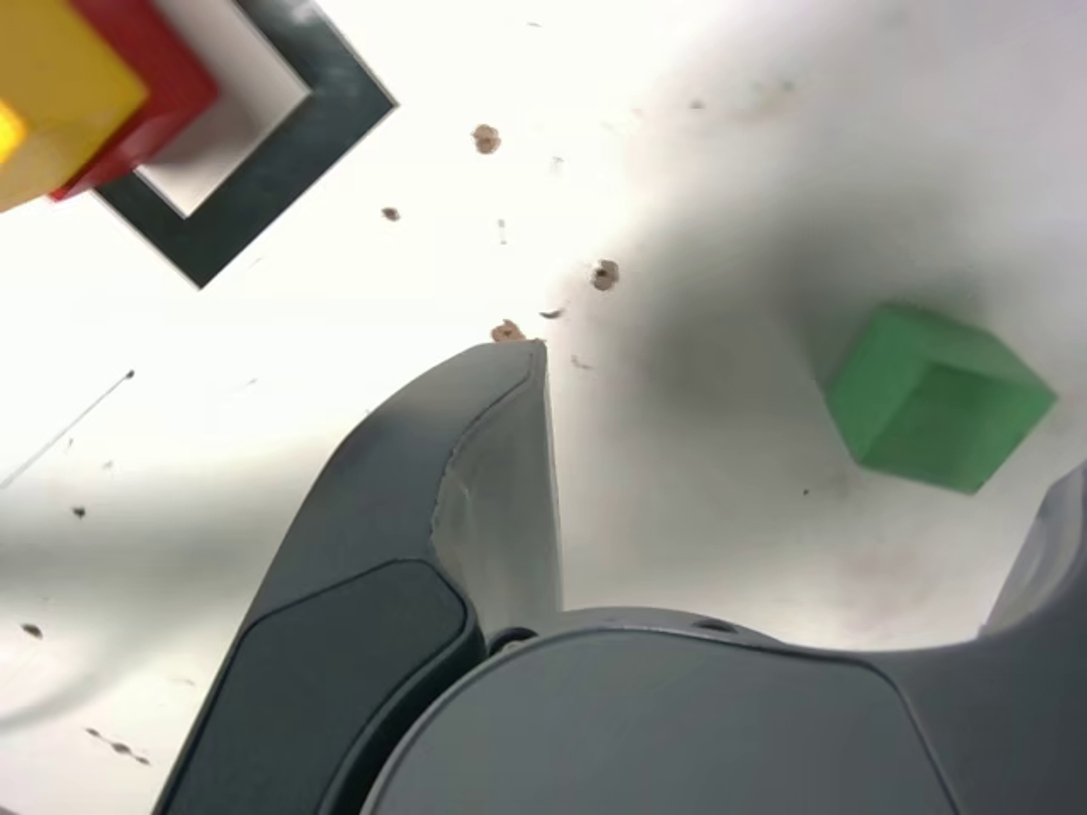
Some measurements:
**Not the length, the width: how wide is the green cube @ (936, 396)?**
57 millimeters

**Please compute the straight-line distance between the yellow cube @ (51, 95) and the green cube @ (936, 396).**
227 millimeters

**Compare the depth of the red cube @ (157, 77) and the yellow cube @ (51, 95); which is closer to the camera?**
The yellow cube

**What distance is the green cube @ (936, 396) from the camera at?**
187 millimeters

